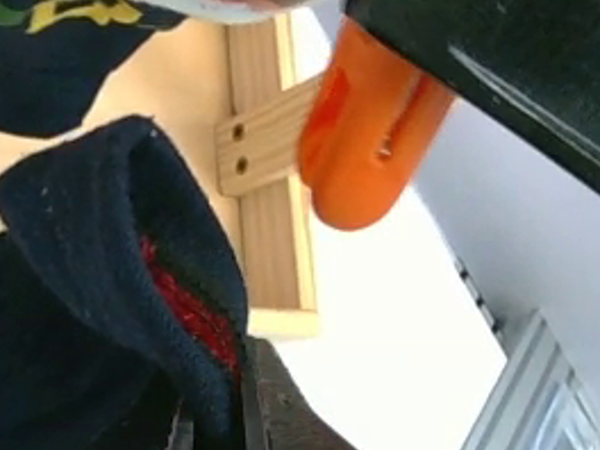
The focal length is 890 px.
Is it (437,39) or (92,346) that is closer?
(437,39)

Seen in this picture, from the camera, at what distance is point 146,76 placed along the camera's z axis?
0.545 metres

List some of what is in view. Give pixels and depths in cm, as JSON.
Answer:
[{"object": "orange clip", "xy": [387, 117], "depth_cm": 12.7}, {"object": "dark navy sock", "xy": [46, 332], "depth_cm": 14.2}]

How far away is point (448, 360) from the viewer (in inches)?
27.82

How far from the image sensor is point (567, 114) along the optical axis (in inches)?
4.83

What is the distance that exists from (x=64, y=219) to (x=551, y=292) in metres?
0.720

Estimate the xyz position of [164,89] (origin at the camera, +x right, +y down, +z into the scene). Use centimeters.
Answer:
(-8.4, -8.4, 55.2)

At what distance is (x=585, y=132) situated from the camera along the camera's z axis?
0.407 ft

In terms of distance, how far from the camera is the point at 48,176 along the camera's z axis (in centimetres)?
12.5

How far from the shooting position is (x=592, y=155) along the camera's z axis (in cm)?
12.3

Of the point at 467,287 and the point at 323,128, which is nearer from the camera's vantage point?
the point at 323,128

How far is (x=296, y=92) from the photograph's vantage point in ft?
1.743

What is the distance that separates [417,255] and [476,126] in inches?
4.64

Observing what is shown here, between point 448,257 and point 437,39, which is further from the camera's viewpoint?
point 448,257

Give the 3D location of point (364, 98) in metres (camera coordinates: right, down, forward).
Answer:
(0.009, -0.017, 0.126)

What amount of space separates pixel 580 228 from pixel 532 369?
13.2 cm

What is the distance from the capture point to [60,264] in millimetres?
122
